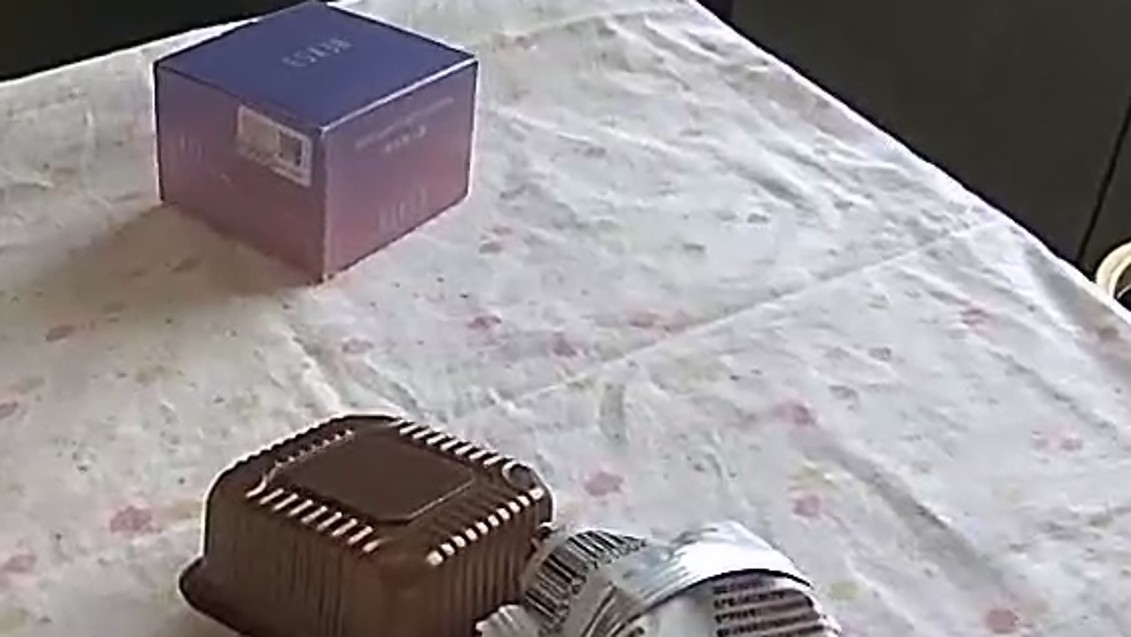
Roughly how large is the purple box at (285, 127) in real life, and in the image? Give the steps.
Real size ≈ 11.3 cm
Edges: (155, 83), (466, 190)
Size in the image = √((466 − 155)² + (190 − 83)²) = 329 px
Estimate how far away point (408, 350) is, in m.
0.36
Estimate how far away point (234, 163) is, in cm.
38.7
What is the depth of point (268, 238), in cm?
39.6
